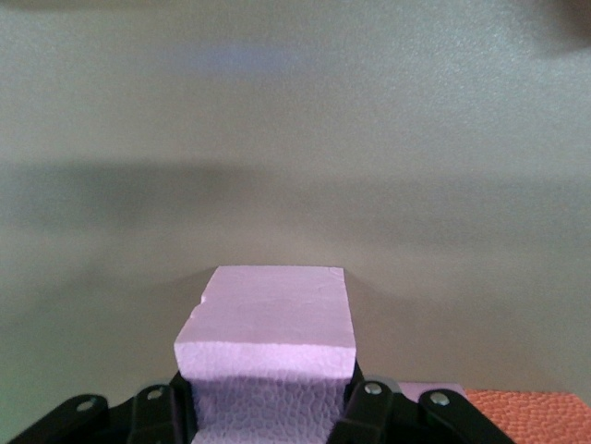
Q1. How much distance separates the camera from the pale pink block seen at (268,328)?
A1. In camera coordinates, the pale pink block seen at (268,328) has a depth of 11.9 cm.

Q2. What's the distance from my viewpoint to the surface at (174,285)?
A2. Relative to the camera, the surface at (174,285) sits at a depth of 17.9 cm.

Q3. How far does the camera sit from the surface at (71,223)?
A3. From where the picture was taken, the surface at (71,223) is about 17.3 cm away.

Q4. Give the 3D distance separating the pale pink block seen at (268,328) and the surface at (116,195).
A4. As the crow flies, the pale pink block seen at (268,328) to the surface at (116,195) is 10.2 cm.

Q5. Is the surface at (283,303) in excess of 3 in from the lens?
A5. Yes

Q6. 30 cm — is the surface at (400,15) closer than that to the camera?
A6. Yes

